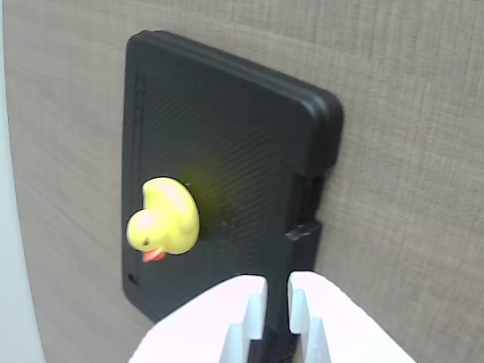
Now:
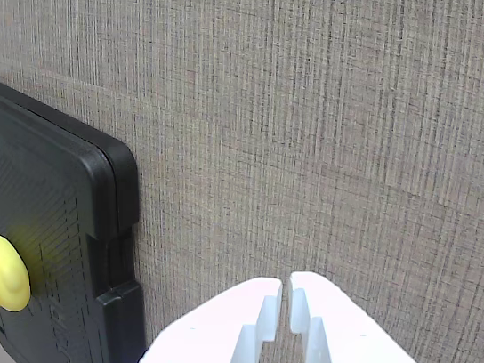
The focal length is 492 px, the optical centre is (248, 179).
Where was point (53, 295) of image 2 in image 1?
[227, 236]
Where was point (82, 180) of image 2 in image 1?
[302, 123]
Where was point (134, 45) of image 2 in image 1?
[354, 12]
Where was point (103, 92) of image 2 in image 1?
[314, 48]
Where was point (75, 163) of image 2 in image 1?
[296, 104]
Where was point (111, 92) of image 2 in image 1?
[323, 48]
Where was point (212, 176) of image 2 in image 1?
[419, 125]
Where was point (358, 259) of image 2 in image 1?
out of view
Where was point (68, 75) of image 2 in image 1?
[271, 30]
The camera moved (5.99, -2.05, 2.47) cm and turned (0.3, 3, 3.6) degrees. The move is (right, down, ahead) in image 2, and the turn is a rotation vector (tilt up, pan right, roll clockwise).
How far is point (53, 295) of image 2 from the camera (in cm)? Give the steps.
In image 1: (227, 236)
Lens distortion: too large to triangulate
Depth ≈ 17.8 cm
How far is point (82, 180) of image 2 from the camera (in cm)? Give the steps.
In image 1: (302, 123)
Lens distortion: too large to triangulate
Depth ≈ 14.4 cm
